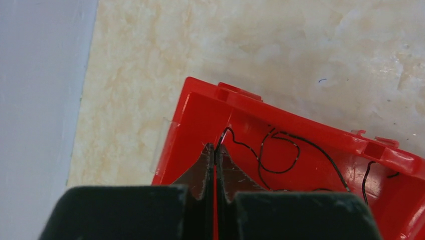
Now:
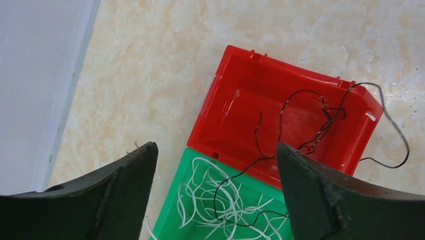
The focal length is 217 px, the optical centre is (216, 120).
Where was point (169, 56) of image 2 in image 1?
[155, 80]
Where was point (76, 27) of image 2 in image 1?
[76, 52]
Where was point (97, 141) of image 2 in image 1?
[96, 173]
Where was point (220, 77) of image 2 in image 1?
[178, 125]
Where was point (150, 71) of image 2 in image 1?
[137, 98]
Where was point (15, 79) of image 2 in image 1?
[18, 113]
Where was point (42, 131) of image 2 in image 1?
[55, 158]
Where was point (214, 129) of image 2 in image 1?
hidden
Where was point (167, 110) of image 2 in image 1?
[154, 144]
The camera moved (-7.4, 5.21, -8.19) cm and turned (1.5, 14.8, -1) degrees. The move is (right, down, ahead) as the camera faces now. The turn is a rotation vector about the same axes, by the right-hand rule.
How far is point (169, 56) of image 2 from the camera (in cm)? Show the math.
Match in image 1: (155, 80)
Lens distortion: small
With the camera's turn undone = (155, 80) rotated by (-1.5, -14.8, 1) degrees = (89, 80)
Disparity in x = 89 − 169 = -80 px
Pixels from centre = 89 − 216 = -127 px
Depth = (focal length × move right − pixels from centre × move ahead) / disparity = (217 × (-7.4) − (-127) × (-8.19)) / (-80) = (-1605.8 − 1040.13) / (-80) = -2645.93 / (-80) = 33.1 cm
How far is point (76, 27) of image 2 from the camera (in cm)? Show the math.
Match in image 1: (76, 52)
Lens distortion: small
With the camera's turn undone = (76, 52) rotated by (-1.5, -14.8, 1) degrees = (-18, 39)
Disparity in x = -18 − 76 = -94 px
Pixels from centre = -18 − 216 = -234 px
Depth = (focal length × move right − pixels from centre × move ahead) / disparity = (217 × (-7.4) − (-234) × (-8.19)) / (-94) = (-1605.8 − 1916.46) / (-94) = -3522.26 / (-94) = 37.5 cm
